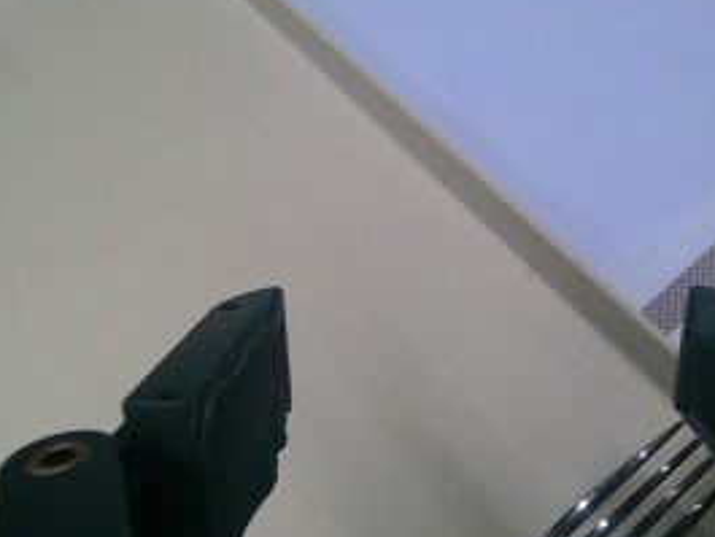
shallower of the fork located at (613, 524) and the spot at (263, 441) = spot at (263, 441)
